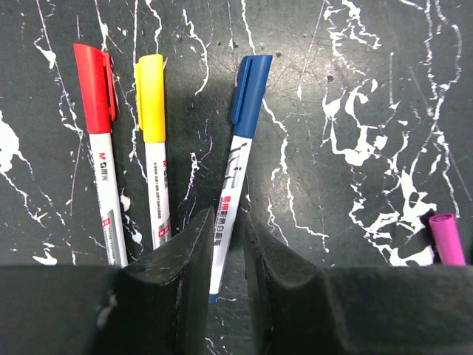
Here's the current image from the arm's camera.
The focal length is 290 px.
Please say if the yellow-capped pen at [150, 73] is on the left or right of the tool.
left
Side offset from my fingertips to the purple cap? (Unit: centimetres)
right: 11.9 cm
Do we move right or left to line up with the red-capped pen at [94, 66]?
left
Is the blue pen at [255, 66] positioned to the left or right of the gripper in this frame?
right
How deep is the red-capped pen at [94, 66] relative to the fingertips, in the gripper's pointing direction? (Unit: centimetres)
4.5 cm
